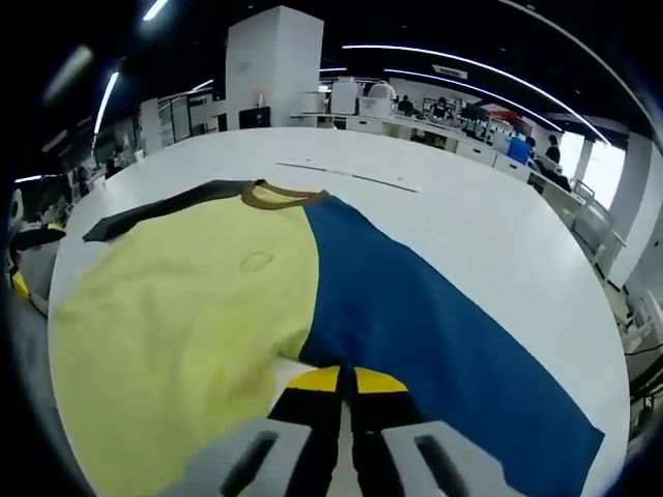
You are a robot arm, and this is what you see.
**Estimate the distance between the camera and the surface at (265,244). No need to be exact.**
199 millimeters.

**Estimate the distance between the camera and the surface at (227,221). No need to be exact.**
232 millimeters.

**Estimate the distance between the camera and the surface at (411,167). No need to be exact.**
456 millimeters.

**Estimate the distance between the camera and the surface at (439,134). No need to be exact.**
1722 millimeters.

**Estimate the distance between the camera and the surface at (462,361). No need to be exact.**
123 millimeters.

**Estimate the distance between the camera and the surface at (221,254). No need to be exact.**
186 millimeters.

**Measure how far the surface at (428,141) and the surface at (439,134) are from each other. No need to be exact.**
2503 millimeters.

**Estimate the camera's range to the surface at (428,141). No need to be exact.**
3724 millimeters.

